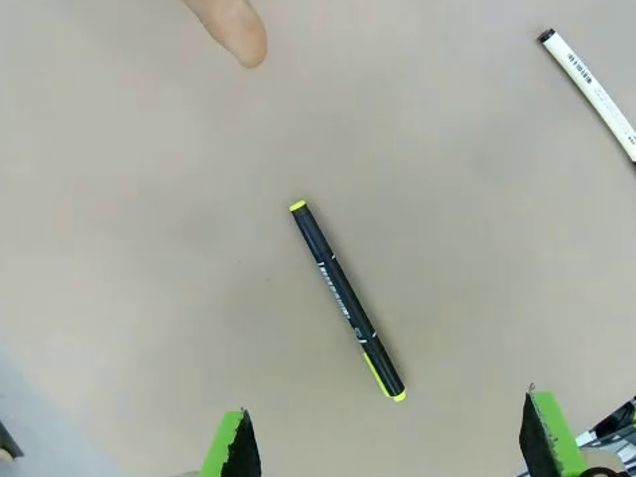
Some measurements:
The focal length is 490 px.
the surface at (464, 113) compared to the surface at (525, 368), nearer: The surface at (464, 113).
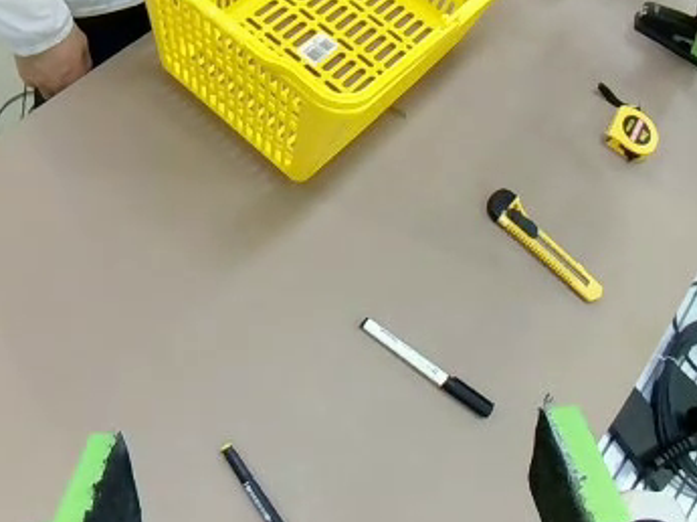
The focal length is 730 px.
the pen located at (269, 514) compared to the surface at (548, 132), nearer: The pen located at (269, 514).
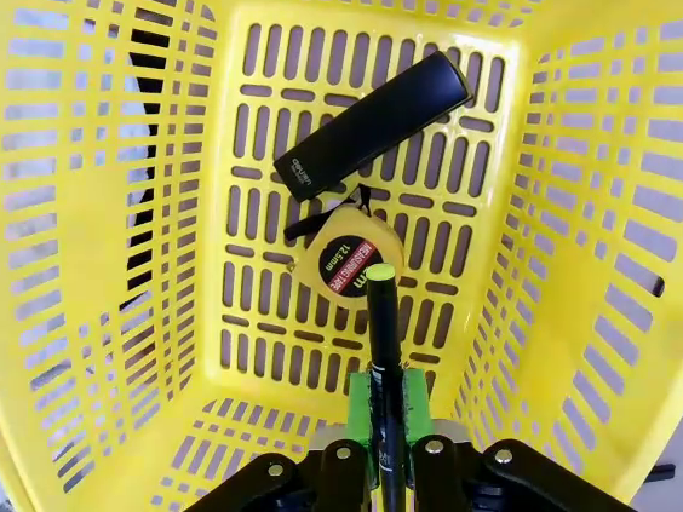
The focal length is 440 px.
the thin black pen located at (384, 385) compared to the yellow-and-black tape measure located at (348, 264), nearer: The thin black pen.
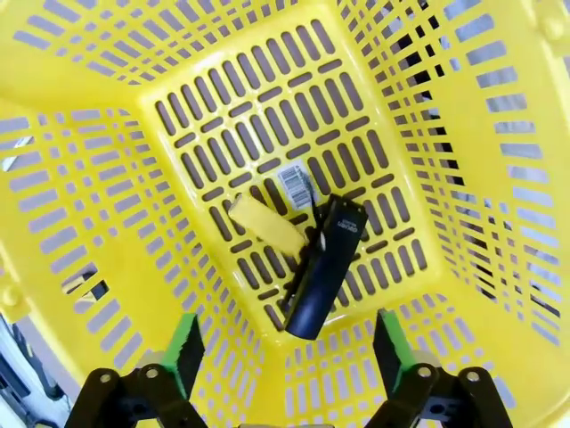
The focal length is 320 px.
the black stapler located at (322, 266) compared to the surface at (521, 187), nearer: The surface at (521, 187).
